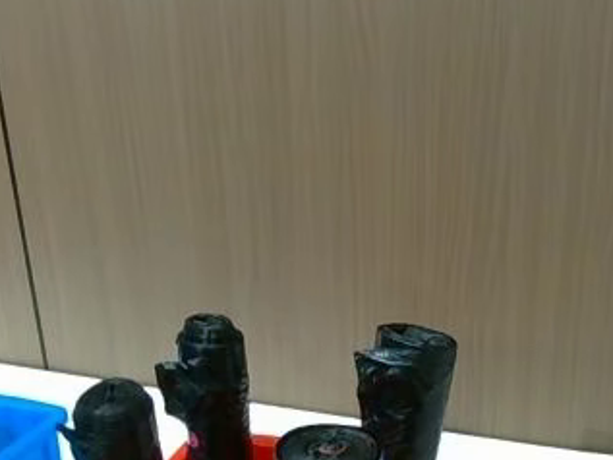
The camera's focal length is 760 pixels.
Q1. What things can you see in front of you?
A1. I can see several black plastic-looking rolls, part of a blue container, part of something red, a white surface and a wood-grain panel.

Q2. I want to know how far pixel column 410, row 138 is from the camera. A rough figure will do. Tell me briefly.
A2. Relative to the camera, pixel column 410, row 138 sits at a depth of 0.58 m.

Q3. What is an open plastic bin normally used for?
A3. It is normally used for storing, sorting or carrying things.

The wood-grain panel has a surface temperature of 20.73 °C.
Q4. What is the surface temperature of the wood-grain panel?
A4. 20.73 °C

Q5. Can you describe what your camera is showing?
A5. Shiny black rolls stand near a blue container and something red on a white surface, with a light wood-grain panel behind them.

